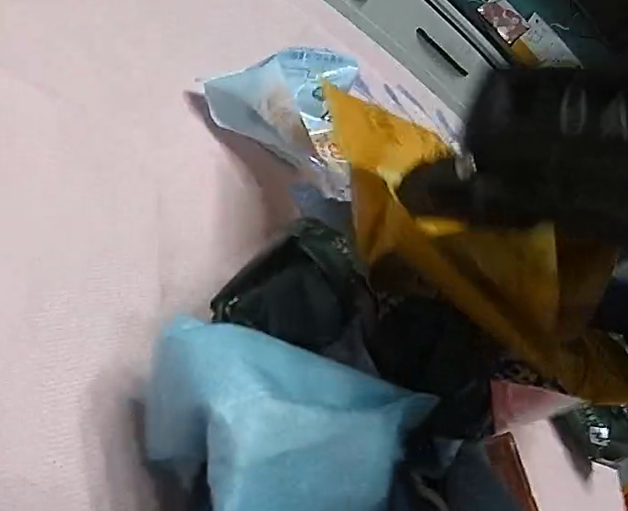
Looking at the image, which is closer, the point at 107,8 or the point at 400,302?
the point at 400,302

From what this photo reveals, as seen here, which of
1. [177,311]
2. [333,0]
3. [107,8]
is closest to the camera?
[177,311]

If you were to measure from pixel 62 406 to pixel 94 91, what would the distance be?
12.2 centimetres

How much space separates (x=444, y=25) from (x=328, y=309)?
1.812 m

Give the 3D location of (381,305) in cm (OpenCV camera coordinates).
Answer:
(1.7, 1.2, 14.0)

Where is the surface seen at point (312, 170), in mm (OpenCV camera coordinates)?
(-1, -36, 239)

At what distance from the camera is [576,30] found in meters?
1.925

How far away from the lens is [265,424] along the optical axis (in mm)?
99

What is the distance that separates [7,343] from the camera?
0.389 feet

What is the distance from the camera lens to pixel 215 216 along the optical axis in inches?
7.77

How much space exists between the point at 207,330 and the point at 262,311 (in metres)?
0.021

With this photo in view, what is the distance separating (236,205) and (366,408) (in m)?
0.117

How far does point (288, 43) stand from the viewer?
1.119 ft

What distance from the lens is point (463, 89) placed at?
1.855 meters

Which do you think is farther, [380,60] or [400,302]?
[380,60]

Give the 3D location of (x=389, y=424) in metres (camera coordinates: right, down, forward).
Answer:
(0.015, 0.034, 0.109)

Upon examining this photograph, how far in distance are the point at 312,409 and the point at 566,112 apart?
0.071 m

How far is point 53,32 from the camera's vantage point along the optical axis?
195 millimetres

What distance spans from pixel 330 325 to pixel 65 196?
0.089 meters

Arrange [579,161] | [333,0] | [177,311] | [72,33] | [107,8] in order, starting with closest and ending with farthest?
[579,161]
[177,311]
[72,33]
[107,8]
[333,0]

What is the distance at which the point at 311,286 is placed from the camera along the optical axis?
129mm

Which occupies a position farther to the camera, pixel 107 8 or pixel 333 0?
pixel 333 0

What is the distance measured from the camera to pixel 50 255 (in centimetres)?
14.1
